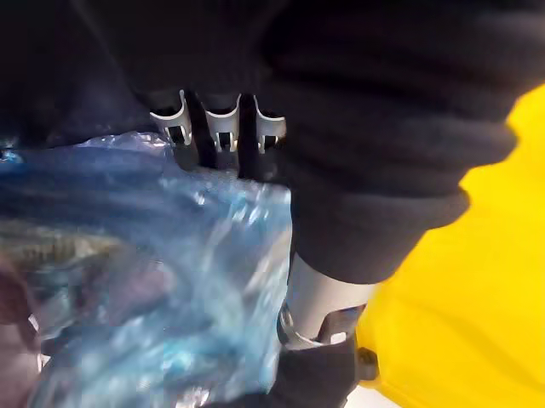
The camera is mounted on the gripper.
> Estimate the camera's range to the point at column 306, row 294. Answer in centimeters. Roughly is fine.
About 8 cm.
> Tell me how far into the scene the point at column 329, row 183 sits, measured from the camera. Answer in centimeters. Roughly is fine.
Close to 6 cm.
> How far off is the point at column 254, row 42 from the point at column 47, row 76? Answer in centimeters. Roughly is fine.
Somewhere around 14 cm.
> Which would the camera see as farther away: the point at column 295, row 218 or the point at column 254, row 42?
Farther: the point at column 295, row 218
